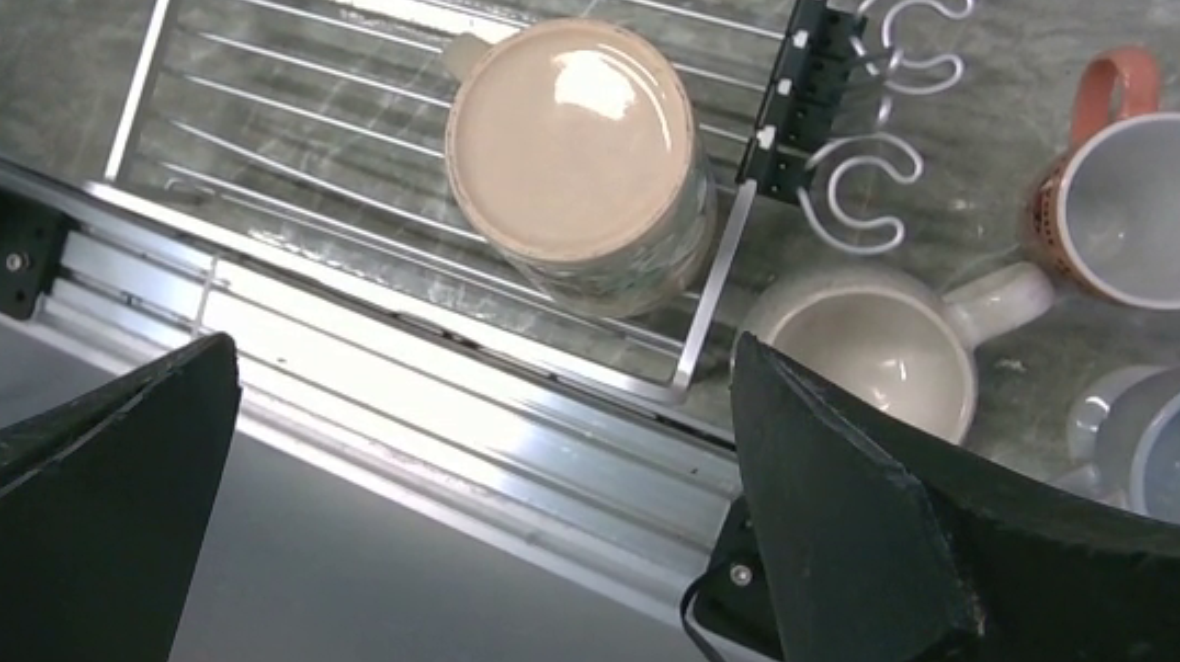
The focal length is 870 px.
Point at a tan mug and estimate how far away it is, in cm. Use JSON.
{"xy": [569, 154], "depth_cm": 25.2}
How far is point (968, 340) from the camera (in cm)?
32.2
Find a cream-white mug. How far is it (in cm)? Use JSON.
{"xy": [867, 349], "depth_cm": 34.5}
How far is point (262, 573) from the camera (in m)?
0.477
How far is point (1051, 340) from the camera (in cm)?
38.2
